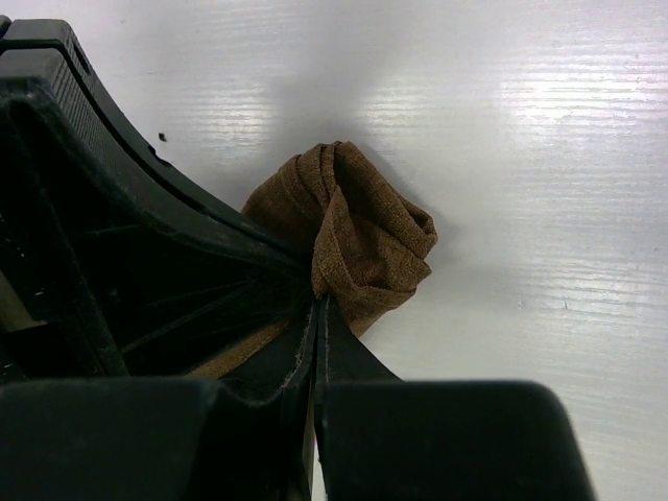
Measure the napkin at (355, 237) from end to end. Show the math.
Real size ≈ 7.3 cm
Opposite edges: (283, 165), (412, 294)
Apparent size = √((412 - 283)² + (294 - 165)²) = 182 px
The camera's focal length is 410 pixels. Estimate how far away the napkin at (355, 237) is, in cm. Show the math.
Depth = focal length × real size / apparent size = 410 × 7.3 / 182 = 16.4 cm
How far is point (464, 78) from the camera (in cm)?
16.1
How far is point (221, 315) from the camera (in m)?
0.141
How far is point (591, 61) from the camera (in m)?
0.148
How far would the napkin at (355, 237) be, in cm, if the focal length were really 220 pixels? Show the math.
Depth = focal length × real size / apparent size = 220 × 7.3 / 182 = 8.8 cm
